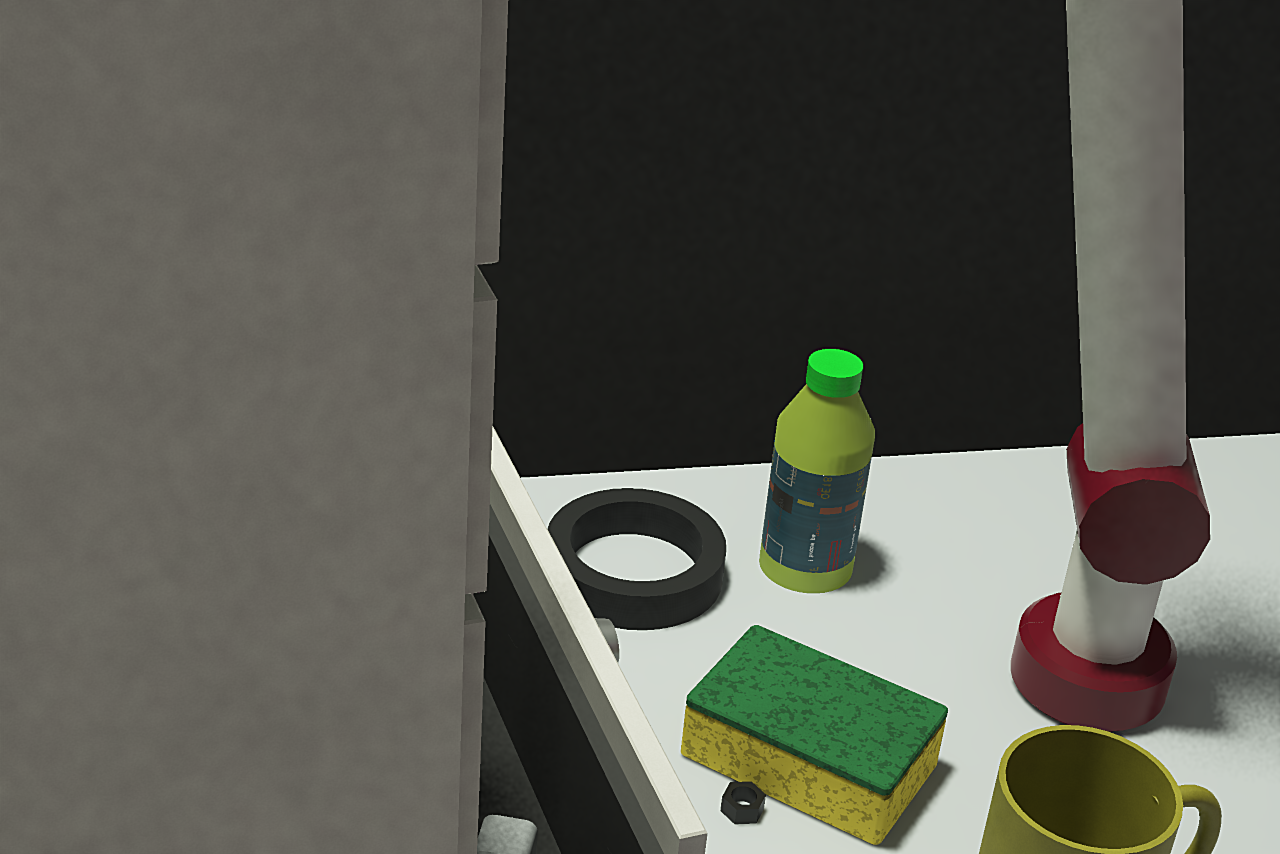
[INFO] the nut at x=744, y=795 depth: 96.3 cm
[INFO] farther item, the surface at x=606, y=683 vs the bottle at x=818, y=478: the bottle at x=818, y=478
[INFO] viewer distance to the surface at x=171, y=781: 64.3 cm
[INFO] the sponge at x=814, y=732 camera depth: 95.3 cm
